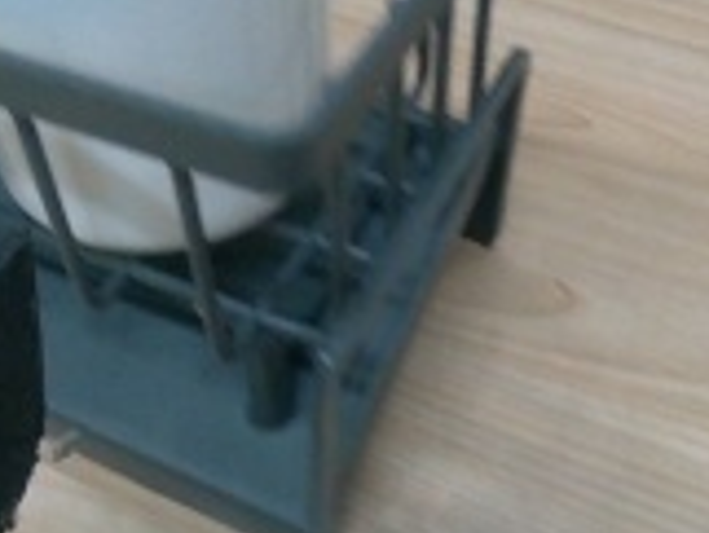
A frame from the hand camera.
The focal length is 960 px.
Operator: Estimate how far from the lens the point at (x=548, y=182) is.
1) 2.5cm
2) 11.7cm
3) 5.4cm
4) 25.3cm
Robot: 4)
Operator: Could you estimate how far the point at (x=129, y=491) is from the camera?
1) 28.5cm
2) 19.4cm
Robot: 2)
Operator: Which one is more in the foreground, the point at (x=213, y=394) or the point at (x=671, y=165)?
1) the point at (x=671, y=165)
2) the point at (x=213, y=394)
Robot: 2)
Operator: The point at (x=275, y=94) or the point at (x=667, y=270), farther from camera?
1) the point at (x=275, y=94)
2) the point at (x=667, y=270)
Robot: 2)
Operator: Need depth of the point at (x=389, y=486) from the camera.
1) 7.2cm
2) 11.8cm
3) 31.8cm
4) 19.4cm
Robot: 4)
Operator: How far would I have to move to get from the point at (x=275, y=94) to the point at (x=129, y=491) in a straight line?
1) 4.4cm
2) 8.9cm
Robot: 2)
